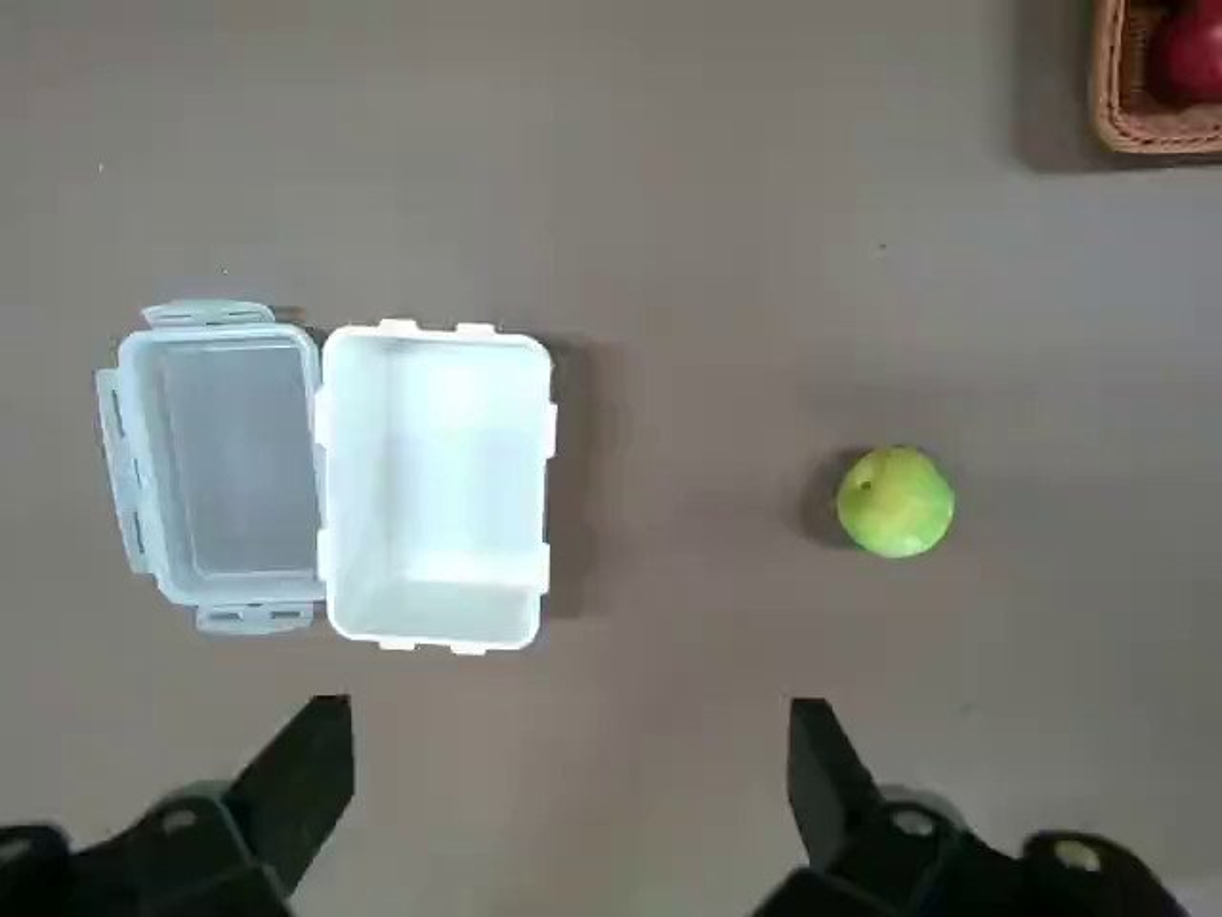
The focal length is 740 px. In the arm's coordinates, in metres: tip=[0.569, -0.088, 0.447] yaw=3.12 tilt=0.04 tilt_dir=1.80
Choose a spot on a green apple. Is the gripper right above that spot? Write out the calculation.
Green apple: pixel (892, 501)
Spot straight below the gripper: (607, 440)
Gap right in the image ~ 0.211 m
Gap up in the image ~ -0.040 m
Image right, in the arm's axes = (cos(yaw), sin(yaw)) = (cos(3.12), sin(3.12)) = (-1.000, 0.022)
Image up, in the arm's axes = (-sin(yaw), cos(yaw)) = (-0.022, -1.000)
Move = gap right * image right + gap up * image up = 0.211 * (-1.000, 0.022) + (-0.040) * (-0.022, -1.000) = (-0.210, 0.045) m
Goal = tip + move = (0.569, -0.088) + (-0.210, 0.045) = (0.359, -0.043) m
Distance to move = sqrt((-0.210)**2 + 0.045**2) = 0.215 m
Lined up (within 0.02 m)? 0.215 >= 0.02, so no
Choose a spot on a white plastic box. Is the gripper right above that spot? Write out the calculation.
White plastic box: pixel (371, 482)
Spot straight below the gripper: (607, 440)
Gap right in the image ~ -0.180 m
Gap up in the image ~ -0.028 m
Image right, in the arm's axes = (cos(yaw), sin(yaw)) = (cos(3.12), sin(3.12)) = (-1.000, 0.022)
Image up, in the arm's axes = (-sin(yaw), cos(yaw)) = (-0.022, -1.000)
Move = gap right * image right + gap up * image up = -0.180 * (-1.000, 0.022) + (-0.028) * (-0.022, -1.000) = (0.181, 0.024) m
Goal = tip + move = (0.569, -0.088) + (0.181, 0.024) = (0.750, -0.064) m
Distance to move = sqrt(0.181**2 + 0.024**2) = 0.183 m
Lined up (within 0.02 m)? 0.183 >= 0.02, so no
